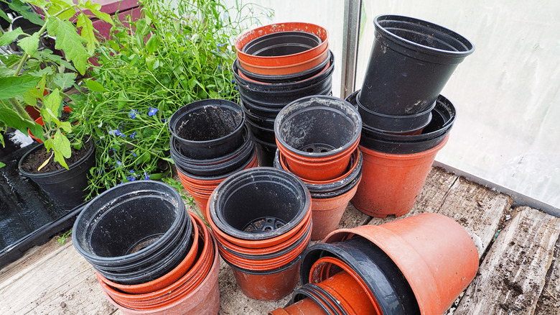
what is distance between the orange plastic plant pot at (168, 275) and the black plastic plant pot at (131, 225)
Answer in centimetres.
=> 15.6 cm
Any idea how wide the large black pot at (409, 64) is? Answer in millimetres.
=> 182 mm
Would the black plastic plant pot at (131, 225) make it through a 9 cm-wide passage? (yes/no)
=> No
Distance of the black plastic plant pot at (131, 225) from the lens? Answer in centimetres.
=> 58.2 cm
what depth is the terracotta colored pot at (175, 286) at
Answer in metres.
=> 0.476 m
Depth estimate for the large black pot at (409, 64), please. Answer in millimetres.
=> 533 mm
